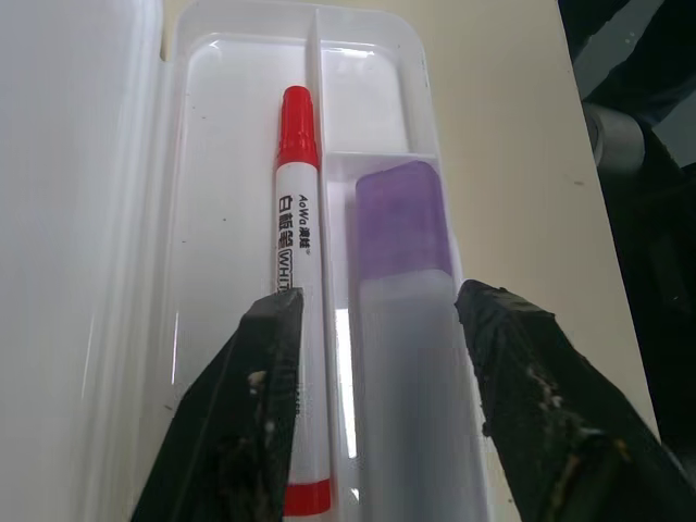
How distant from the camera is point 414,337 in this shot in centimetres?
11.8

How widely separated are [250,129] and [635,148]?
30.0 cm

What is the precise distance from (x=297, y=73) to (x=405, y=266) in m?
0.088

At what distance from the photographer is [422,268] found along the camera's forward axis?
12.4 cm

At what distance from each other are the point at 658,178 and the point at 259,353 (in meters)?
0.326

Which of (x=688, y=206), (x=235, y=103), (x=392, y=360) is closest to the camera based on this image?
(x=392, y=360)

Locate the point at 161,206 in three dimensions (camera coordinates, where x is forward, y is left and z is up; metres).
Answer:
(0.135, 0.058, 0.018)

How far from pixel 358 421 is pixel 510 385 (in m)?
0.059

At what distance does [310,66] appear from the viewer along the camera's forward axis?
0.162 metres

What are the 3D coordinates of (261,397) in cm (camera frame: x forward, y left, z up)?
(6.6, 1.3, -2.0)

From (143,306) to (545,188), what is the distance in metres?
0.146

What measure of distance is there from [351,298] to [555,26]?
16.2 centimetres

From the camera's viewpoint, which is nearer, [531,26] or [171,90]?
[171,90]

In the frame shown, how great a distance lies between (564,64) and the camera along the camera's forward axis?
0.610ft

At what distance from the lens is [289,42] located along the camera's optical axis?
164 mm

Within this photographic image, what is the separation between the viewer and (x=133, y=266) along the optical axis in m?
0.127

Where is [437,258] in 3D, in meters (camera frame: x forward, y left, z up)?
(0.126, -0.026, 0.002)

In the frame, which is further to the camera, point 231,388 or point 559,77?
point 559,77

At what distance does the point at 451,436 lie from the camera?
115mm

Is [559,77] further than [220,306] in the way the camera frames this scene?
Yes

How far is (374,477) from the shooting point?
0.384ft

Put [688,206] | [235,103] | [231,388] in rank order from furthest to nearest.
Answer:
[688,206] → [235,103] → [231,388]

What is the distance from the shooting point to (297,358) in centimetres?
10.3
